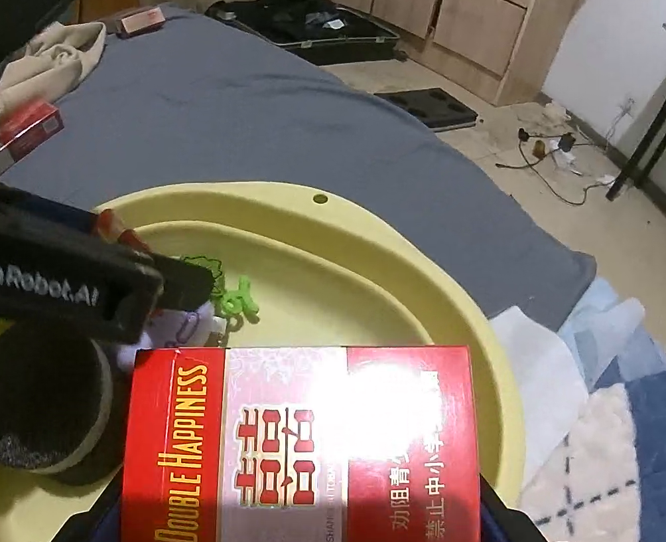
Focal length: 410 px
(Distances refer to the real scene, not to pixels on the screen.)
The distance of pixel x=385, y=285 from pixel x=440, y=50 is about 1636mm.
Comparing how far pixel x=489, y=384 and pixel x=385, y=285 are from the camera, the farther is pixel x=385, y=285.
The depth of pixel x=159, y=327 is 164mm.
A straight line from pixel x=502, y=64 to pixel x=159, y=327 would be 1588mm long.
A string stretched from pixel x=489, y=384 to pixel x=140, y=419 would measure 127mm.
